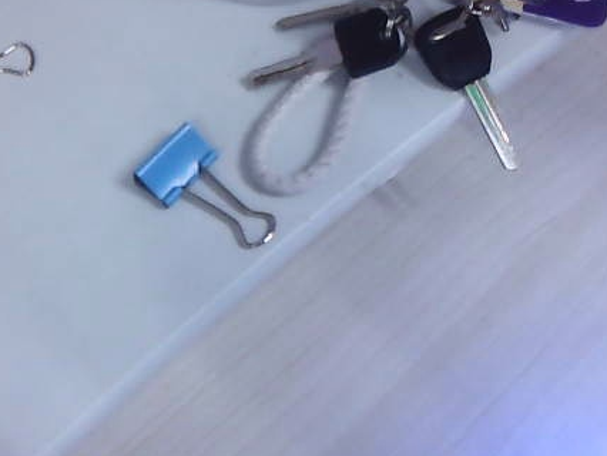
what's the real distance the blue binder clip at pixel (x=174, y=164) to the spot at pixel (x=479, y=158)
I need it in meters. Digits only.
0.153

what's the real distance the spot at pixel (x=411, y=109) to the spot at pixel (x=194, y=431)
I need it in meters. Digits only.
0.147

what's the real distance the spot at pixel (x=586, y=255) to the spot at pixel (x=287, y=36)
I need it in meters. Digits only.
0.163

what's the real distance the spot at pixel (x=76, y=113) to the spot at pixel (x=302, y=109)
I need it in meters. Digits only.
0.079

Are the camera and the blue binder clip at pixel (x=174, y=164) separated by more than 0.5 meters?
No

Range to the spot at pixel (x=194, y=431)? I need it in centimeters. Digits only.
24.8

